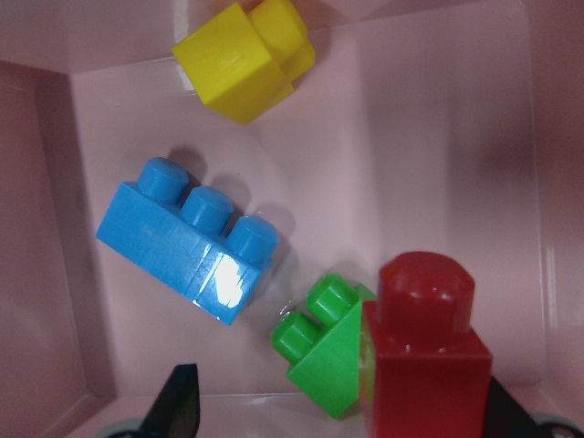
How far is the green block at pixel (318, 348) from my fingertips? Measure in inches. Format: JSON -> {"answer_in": 3.0}
